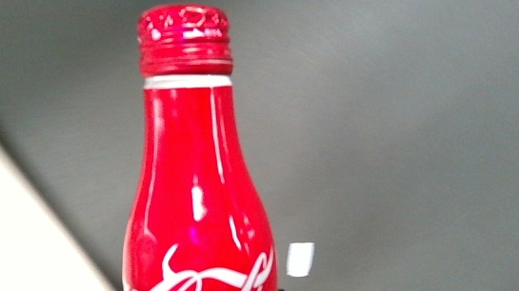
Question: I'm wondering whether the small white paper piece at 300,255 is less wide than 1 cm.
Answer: nope

